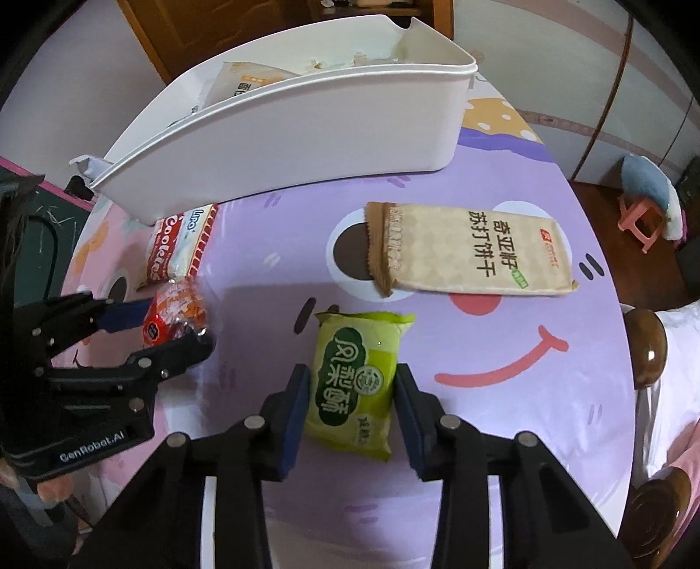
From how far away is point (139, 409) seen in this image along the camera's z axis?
0.07 meters

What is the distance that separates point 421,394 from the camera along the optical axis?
0.10m

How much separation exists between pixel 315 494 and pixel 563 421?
0.462 ft

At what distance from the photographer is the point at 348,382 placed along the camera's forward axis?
0.11 meters

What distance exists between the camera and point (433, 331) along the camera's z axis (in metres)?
0.13

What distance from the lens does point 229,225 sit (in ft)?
0.60

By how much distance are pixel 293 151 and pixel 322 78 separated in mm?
57

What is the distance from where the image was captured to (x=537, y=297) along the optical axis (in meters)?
0.13

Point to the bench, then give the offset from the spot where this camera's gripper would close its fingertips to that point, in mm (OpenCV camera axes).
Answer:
(503,342), offset (80, -15, -5)

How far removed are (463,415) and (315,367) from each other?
0.08 meters

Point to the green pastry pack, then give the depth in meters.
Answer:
[357, 381], 0.113 meters

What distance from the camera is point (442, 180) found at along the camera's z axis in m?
0.17

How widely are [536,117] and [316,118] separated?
1.05m

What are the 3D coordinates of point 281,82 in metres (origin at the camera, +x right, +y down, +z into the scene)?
(-0.035, -0.111, 0.099)

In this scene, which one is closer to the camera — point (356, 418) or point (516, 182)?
point (356, 418)

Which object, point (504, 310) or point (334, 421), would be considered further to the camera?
point (504, 310)

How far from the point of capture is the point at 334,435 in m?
0.11

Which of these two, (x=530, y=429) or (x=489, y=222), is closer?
(x=530, y=429)

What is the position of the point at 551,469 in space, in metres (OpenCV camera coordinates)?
(0.057, 0.048, 0.049)
